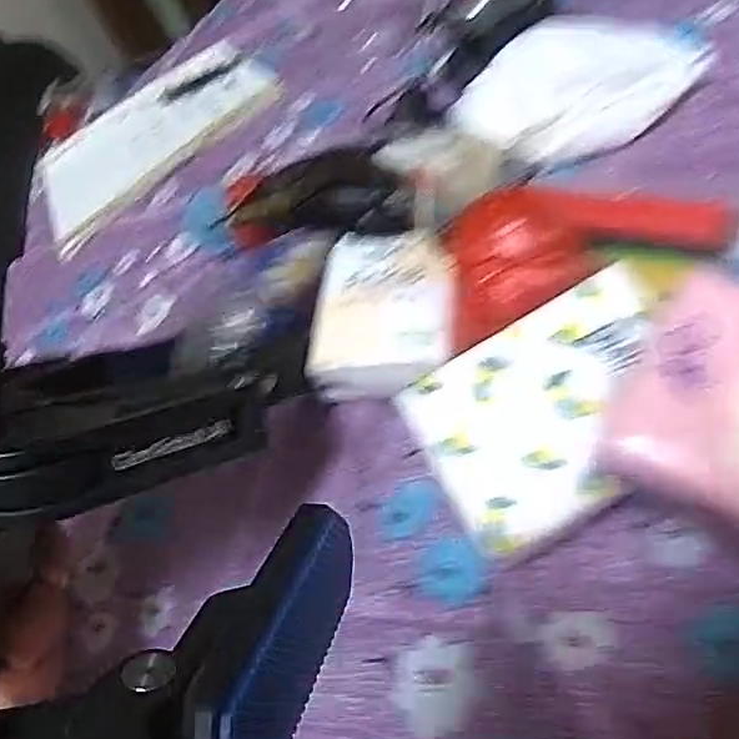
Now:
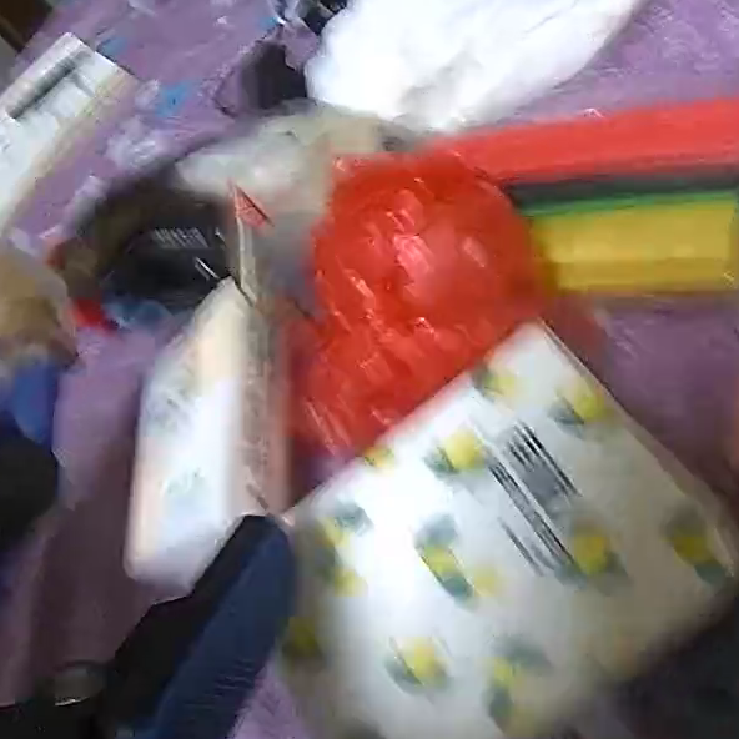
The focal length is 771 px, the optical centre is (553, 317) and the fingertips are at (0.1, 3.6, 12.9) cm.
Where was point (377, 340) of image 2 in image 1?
[485, 287]
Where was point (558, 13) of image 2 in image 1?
[623, 99]
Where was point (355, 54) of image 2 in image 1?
[488, 103]
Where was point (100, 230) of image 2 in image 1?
[303, 179]
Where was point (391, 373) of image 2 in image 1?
[488, 308]
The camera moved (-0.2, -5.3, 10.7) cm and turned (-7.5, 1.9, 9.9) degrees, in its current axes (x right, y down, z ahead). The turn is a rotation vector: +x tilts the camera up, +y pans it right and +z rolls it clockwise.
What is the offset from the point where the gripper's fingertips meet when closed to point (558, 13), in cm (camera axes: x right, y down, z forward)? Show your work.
In image 1: (623, 99)
Lens distortion: too large to triangulate
Estimated depth ≈ 19.6 cm
Right of the camera ≈ 0.1 cm
Down from the camera ≈ -8.2 cm
From the fingertips = (right, down, depth) - fingertips = (0.1, -8.2, 19.6) - (0.1, 3.6, 12.9) = (0.0, -11.8, 6.7) cm
Between the fingers? no
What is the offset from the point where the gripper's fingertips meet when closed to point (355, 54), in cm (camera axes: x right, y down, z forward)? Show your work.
In image 1: (488, 103)
Lens distortion: too large to triangulate
Estimated depth ≈ 20.0 cm
Right of the camera ≈ -5.5 cm
Down from the camera ≈ -7.3 cm
From the fingertips = (right, down, depth) - fingertips = (-5.5, -7.3, 20.0) - (0.1, 3.6, 12.9) = (-5.6, -10.9, 7.1) cm
Between the fingers? no
